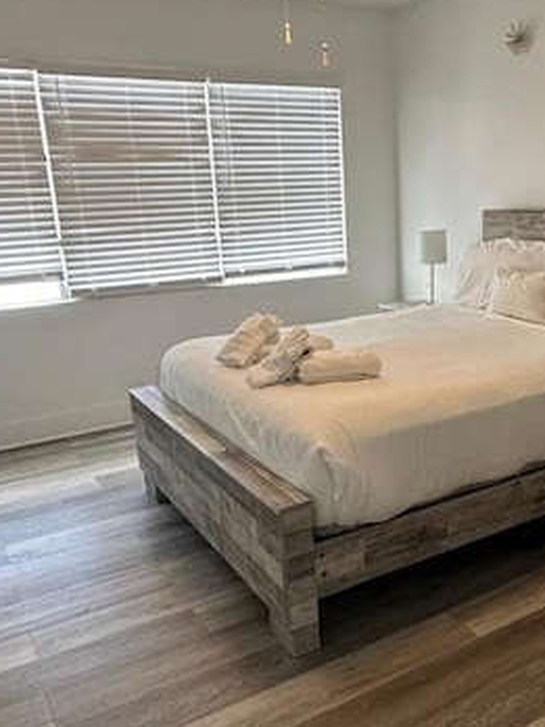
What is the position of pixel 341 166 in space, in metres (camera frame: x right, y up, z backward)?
(0.54, 1.40, -5.21)

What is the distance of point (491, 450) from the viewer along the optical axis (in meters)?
2.46

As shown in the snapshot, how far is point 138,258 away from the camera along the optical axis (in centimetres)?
468

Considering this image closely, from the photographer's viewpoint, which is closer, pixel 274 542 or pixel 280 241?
pixel 274 542

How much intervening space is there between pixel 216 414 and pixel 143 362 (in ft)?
6.80

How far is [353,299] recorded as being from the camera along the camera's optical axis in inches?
213

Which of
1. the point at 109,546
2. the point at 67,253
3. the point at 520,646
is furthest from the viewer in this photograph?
the point at 67,253

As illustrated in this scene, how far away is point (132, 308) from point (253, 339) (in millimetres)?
1918

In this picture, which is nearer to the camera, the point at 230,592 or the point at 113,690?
the point at 113,690

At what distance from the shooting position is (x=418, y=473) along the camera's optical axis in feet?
7.64

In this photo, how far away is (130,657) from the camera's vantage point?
237 centimetres

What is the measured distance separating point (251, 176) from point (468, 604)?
133 inches

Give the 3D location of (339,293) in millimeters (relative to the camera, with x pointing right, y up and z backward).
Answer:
(542, 498, -5330)

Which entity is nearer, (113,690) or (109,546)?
(113,690)

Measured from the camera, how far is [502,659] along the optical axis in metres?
2.09

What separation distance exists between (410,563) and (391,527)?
0.55 ft

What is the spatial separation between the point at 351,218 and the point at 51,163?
6.74 ft

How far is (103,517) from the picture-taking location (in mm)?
3442

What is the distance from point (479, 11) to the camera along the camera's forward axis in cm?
437

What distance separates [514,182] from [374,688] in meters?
3.30

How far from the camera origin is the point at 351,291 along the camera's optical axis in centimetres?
538

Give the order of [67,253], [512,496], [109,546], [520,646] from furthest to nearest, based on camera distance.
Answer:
[67,253], [109,546], [512,496], [520,646]

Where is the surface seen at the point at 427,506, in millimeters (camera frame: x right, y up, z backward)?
(556, -512, -2411)
